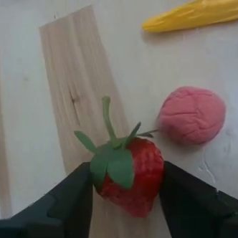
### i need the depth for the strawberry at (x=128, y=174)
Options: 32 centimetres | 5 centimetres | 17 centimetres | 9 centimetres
9 centimetres

